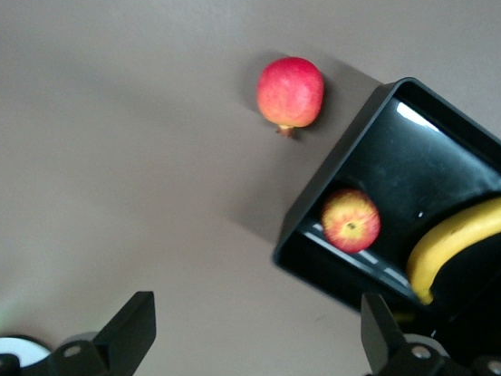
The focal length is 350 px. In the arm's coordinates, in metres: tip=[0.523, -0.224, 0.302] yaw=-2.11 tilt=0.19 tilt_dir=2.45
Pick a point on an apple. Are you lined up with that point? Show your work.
Apple: at (351, 216)
Going straight down, the gripper lands at: (278, 162)
Gap right in the picture ≈ 0.085 m
Gap up in the picture ≈ -0.048 m
Picture right, in the arm's axes = (cos(yaw), sin(yaw)) = (cos(-2.11), sin(-2.11)) = (-0.513, -0.858)
Picture up, in the arm's axes = (-sin(yaw), cos(yaw)) = (0.858, -0.513)
Move = gap right · picture right + gap up · picture up = 0.085 · (-0.513, -0.858) + (-0.048) · (0.858, -0.513) = (-0.085, -0.048) m
Goal = tip + move = (0.523, -0.224) + (-0.085, -0.048) = (0.438, -0.272) m
Distance to move = √((-0.085)² + (-0.048)²) = 0.098 m
Lined up (within 0.02 m)? 0.098 ≥ 0.02, so no
